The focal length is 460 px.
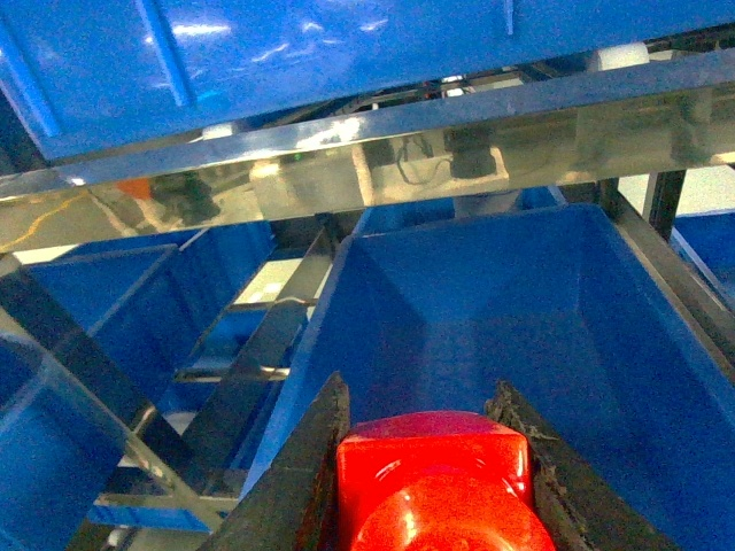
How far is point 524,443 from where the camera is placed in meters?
0.074

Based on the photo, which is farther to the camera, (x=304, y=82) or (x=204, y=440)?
(x=204, y=440)

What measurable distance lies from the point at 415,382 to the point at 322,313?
7.74 inches

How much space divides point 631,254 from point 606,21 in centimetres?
36.1

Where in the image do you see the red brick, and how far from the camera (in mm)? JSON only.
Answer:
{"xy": [436, 478], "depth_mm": 66}

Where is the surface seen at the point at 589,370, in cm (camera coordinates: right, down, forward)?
(28.0, 11.4, 59.1)

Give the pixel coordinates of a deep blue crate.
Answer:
(517, 320)

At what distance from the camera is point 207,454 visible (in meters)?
0.599

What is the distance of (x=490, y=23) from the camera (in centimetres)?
22.1

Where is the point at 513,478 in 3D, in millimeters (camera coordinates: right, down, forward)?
(23, 32, 75)

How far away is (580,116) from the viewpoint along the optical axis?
0.199m

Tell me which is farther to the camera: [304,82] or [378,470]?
[304,82]

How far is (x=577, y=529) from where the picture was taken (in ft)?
0.201

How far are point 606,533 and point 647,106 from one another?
191 millimetres

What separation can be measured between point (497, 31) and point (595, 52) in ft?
0.169

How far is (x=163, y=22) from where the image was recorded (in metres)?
0.250

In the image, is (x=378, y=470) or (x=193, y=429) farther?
(x=193, y=429)

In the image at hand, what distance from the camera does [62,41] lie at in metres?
0.271

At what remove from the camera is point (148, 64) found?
268mm

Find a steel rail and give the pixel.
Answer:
(346, 150)
